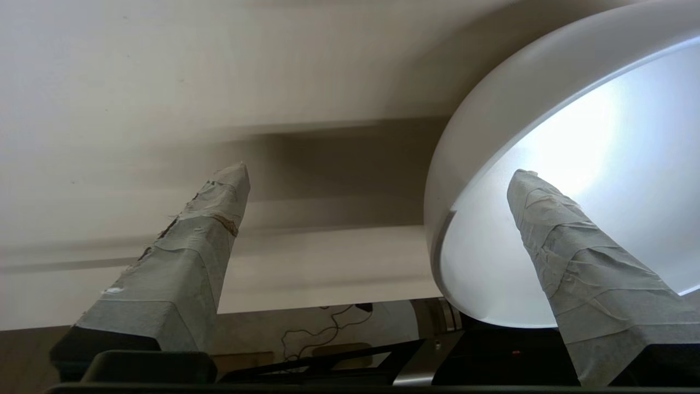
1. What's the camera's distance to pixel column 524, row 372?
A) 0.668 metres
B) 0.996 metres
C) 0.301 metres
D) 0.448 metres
D
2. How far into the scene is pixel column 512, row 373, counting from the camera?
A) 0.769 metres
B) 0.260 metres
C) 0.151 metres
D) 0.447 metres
D
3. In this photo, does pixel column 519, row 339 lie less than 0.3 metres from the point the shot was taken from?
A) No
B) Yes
A
